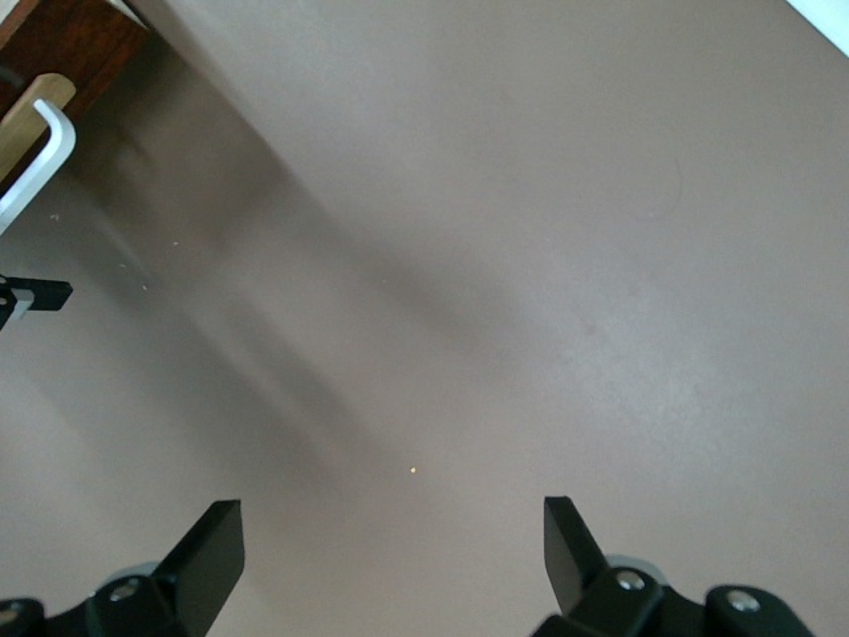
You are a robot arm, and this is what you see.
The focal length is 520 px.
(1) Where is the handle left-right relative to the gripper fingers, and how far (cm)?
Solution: left by 23.0
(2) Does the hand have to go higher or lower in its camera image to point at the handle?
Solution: up
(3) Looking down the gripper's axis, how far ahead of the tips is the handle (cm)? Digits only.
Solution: 19.0
